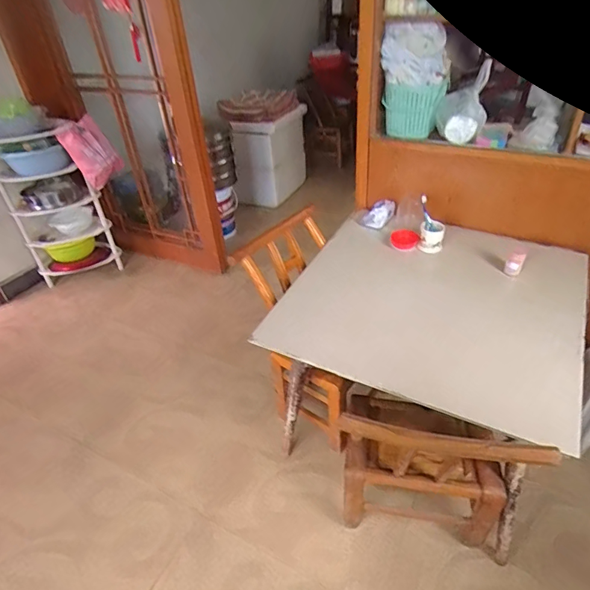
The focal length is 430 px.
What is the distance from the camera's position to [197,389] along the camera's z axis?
1.757 meters

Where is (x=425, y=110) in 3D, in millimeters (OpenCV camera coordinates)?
(405, -573, 1332)

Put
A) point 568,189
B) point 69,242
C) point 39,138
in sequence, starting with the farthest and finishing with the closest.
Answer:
point 69,242, point 39,138, point 568,189

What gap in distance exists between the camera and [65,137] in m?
1.833

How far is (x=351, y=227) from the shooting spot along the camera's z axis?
138.0 centimetres

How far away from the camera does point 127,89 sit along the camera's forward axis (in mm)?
1843

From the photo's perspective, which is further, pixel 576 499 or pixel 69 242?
pixel 69 242

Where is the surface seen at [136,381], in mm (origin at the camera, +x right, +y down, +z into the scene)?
(-654, 360, 1775)

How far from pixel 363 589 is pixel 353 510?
210 millimetres

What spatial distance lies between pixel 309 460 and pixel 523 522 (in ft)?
2.234

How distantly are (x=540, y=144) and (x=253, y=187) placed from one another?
64.83 inches

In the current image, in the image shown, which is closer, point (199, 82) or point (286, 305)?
point (286, 305)

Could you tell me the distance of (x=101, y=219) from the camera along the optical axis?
2234 millimetres

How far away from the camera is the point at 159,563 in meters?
1.280

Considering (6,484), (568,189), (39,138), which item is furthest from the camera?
(39,138)

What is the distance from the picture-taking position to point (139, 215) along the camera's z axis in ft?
8.373

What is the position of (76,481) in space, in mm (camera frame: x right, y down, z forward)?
(-744, 635, 1462)

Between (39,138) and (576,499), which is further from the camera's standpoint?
(39,138)

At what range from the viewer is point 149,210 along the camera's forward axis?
2.305 meters

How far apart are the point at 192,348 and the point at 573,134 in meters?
1.616

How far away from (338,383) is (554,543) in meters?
0.776

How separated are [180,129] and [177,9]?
49.8cm

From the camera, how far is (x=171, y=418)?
1649mm
